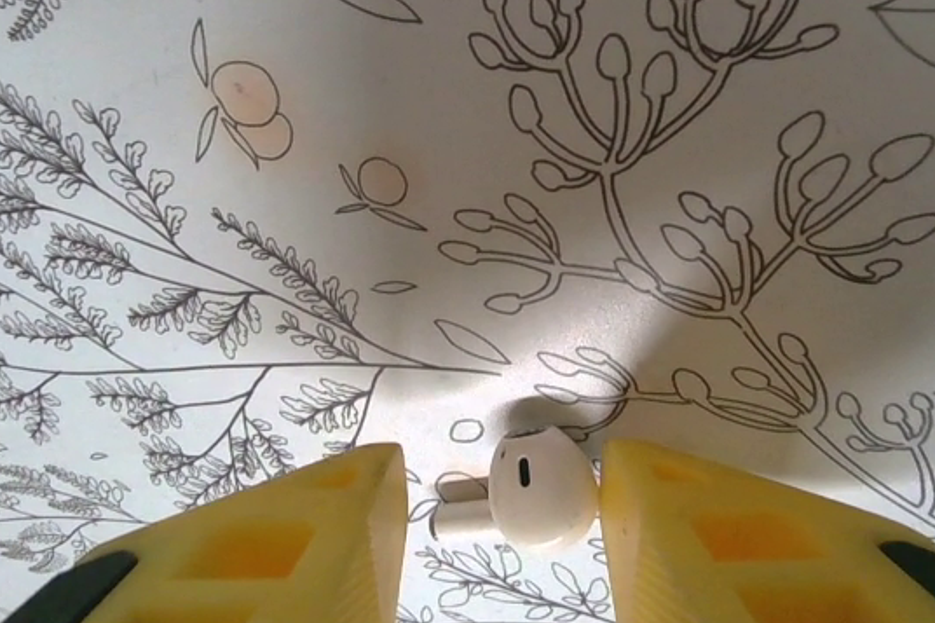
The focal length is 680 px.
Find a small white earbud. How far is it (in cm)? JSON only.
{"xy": [543, 505], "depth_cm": 9.4}
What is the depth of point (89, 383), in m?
0.12
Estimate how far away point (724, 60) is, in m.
0.07
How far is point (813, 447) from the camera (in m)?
0.09
